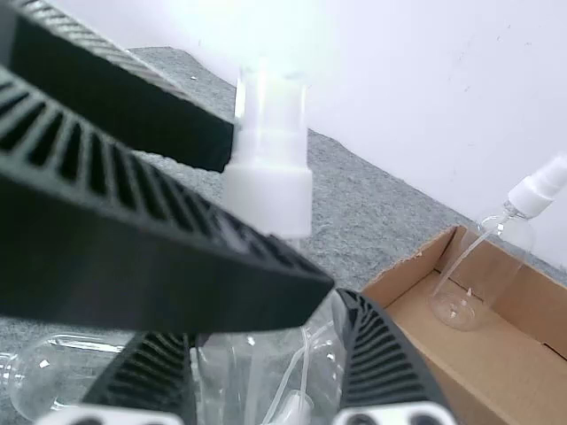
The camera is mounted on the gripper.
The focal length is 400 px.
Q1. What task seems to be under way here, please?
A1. The gripper seems to be packing clear spray bottles into a cardboard box.

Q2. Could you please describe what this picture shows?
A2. A black ribbed gripper is close to a clear spray bottle with a white top, with other clear bottles lying on a grey surface and one standing in an open cardboard box.

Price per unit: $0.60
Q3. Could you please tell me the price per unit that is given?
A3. $0.60

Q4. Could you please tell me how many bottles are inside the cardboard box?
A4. One bottle

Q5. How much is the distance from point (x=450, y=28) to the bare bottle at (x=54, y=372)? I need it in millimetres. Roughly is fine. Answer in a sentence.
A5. The bare bottle at (x=54, y=372) lies at a distance from point (x=450, y=28) of about 459 mm.

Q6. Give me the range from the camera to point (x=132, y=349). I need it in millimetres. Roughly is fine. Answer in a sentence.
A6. The distance between the lens and point (x=132, y=349) is 88 mm.

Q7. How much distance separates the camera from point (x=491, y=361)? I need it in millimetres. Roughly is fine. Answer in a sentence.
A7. In this image, the depth of point (x=491, y=361) is roughly 303 mm.

